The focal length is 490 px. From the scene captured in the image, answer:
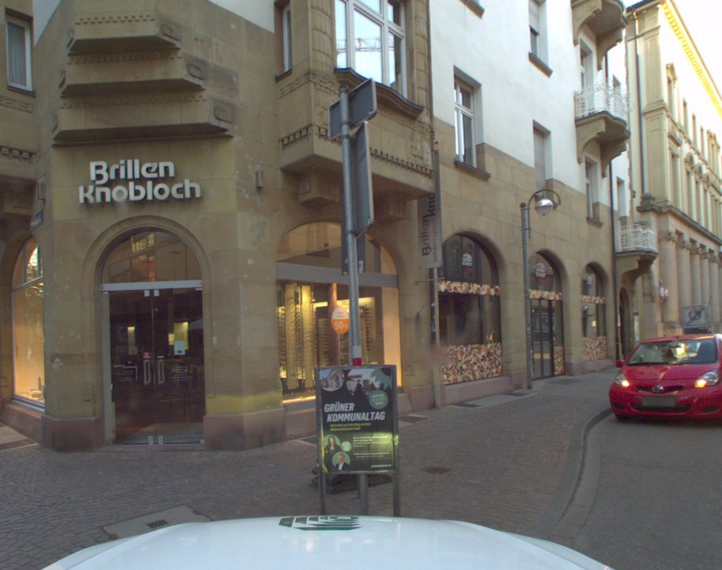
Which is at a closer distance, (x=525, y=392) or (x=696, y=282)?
(x=525, y=392)

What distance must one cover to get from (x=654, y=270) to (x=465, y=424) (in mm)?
21293

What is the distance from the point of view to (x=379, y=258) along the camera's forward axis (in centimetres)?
1004

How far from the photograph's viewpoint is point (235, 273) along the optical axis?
6.54 m

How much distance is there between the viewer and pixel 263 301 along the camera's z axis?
6.83 meters

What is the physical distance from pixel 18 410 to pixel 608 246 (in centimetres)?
1862

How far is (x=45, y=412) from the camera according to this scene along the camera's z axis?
7127mm

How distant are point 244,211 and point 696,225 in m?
31.4

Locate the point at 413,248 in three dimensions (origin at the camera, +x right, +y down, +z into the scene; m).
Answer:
(0.97, -0.68, 9.67)

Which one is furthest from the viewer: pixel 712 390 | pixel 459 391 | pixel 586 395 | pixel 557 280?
pixel 557 280

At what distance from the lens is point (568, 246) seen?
15.7 metres

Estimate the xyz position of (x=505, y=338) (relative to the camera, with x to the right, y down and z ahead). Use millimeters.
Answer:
(3523, 1354, 12437)

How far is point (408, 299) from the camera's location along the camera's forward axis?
372 inches

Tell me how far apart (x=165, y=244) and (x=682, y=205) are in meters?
29.4

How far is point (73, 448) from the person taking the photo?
603cm

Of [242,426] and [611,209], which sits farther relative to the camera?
[611,209]

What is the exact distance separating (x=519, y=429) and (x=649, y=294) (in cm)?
2131

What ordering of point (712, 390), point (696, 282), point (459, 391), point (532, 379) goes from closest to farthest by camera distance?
point (712, 390) → point (459, 391) → point (532, 379) → point (696, 282)

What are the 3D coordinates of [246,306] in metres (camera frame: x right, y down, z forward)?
(-1.59, 0.30, 6.59)

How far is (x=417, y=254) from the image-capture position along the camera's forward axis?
9.71 meters

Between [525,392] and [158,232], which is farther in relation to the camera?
[525,392]

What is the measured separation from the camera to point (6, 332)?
8870 mm

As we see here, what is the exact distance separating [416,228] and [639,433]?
4.98m
